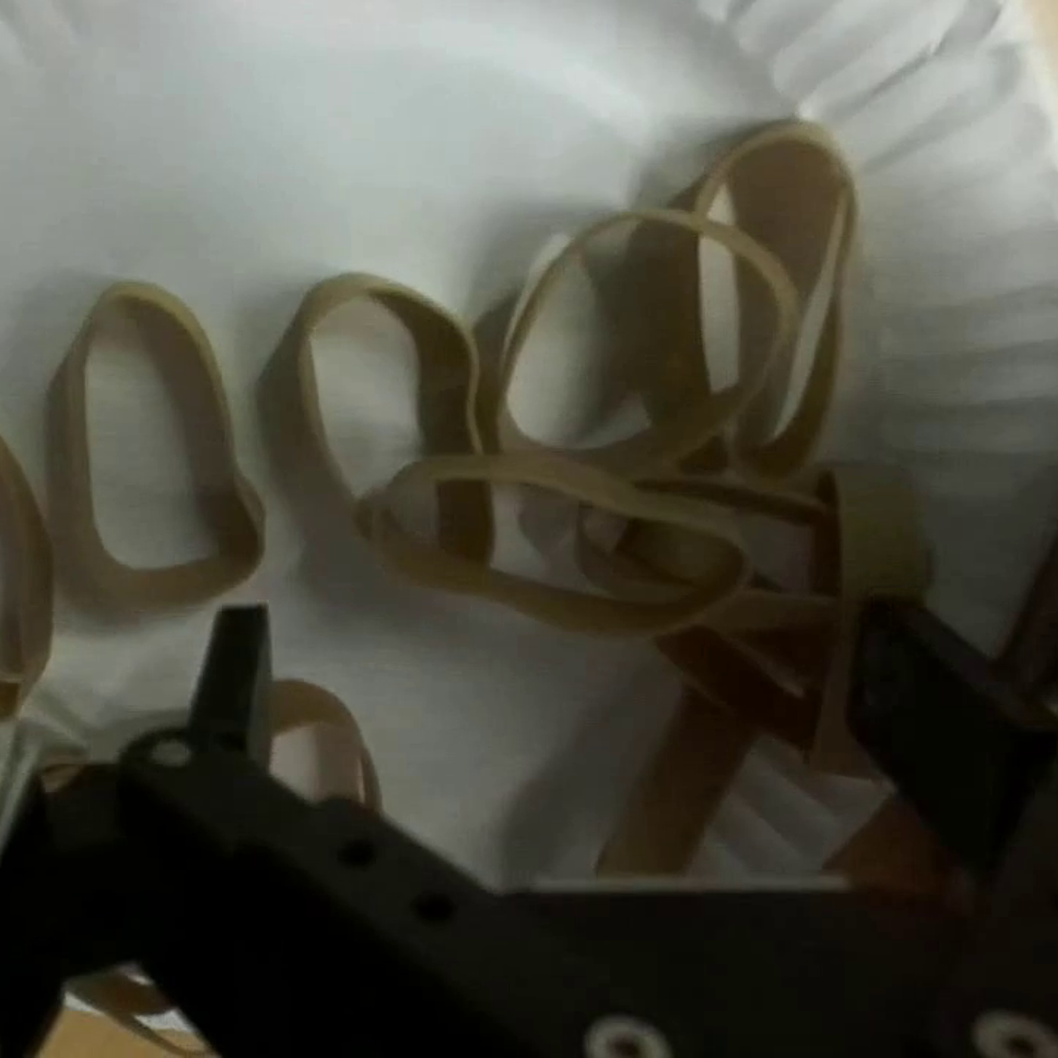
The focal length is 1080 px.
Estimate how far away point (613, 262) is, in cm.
16.7
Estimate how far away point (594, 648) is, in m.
0.193
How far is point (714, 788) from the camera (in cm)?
19.2
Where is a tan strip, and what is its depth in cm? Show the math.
Pixel: (122, 589)
Edges: (89, 315), (185, 605)
Size in the image = √((185 - 89)² + (605 - 315)²) = 305 px
True size ≈ 5.0 cm
Distance = focal length × true size / size in the image = 1080 × 5.0 / 305 = 17.7 cm
